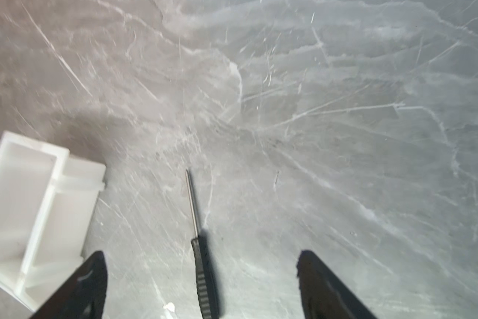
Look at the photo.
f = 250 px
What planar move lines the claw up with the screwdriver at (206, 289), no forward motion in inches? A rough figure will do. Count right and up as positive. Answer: +0, -6
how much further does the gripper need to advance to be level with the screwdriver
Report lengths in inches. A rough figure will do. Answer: 3
